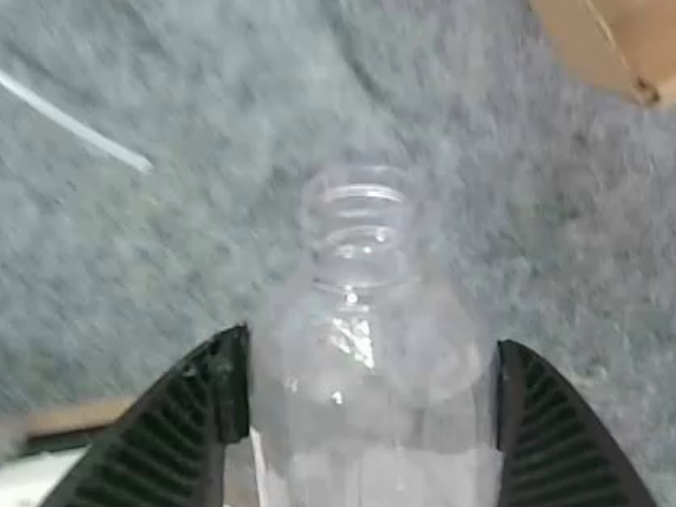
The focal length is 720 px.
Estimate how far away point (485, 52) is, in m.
0.201
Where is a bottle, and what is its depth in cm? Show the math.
Pixel: (370, 364)
Endpoints: (251, 398), (491, 398)
Apparent size = 491 - 251 = 240 px
Physical size ~ 4.3 cm
Depth = focal length * physical size / apparent size = 720 * 4.3 / 240 = 12.9 cm
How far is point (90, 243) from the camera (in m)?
0.212
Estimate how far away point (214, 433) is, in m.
0.109
